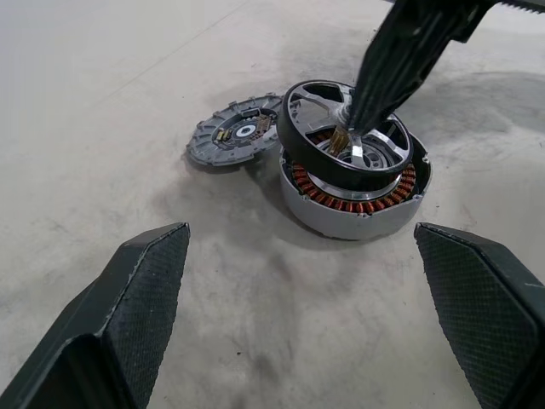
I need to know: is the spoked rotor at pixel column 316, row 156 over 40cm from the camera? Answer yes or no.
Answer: No
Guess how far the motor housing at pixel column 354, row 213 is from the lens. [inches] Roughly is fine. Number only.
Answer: 7
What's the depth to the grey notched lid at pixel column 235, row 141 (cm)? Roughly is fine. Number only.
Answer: 24
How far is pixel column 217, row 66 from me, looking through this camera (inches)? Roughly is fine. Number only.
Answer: 13
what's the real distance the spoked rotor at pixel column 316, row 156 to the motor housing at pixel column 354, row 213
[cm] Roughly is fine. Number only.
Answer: 4
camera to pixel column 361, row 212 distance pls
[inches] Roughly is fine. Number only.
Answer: 7
